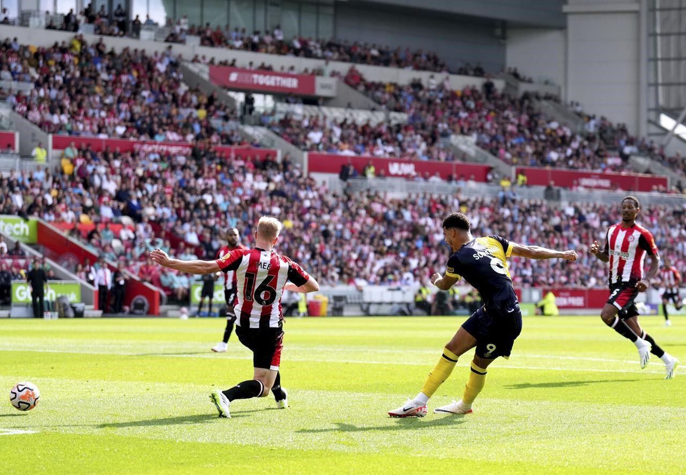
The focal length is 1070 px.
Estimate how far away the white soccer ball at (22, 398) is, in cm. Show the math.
Endpoints: (9, 396), (40, 396)
True span ≈ 29.2 cm
Apparent span = 40 − 9 = 31 px
Depth = focal length × true span ÷ apparent span = 1070 × 29.2 ÷ 31 = 1007.9 cm
